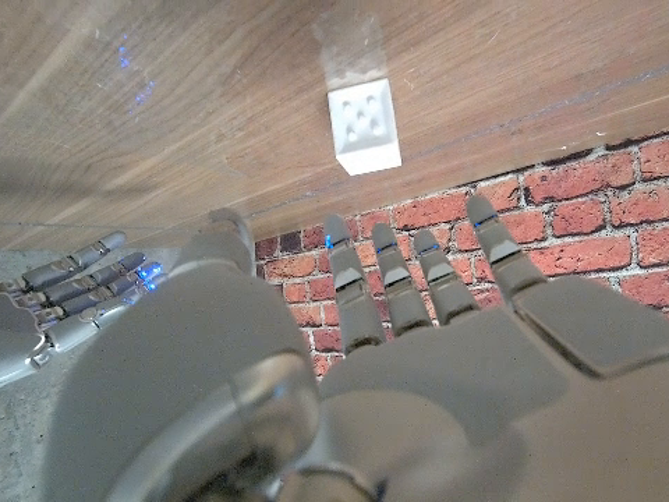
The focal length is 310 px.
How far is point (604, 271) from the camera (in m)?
0.58
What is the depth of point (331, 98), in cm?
26.2
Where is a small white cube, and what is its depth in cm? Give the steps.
Pixel: (363, 113)
Endpoints: (333, 132), (395, 122)
Size in the image = sqrt((395 - 333)^2 + (132 - 122)^2) = 63 px
True size: about 5.2 cm
Depth = focal length * true size / size in the image = 310 * 5.2 / 63 = 25.6 cm
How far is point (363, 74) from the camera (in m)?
0.24
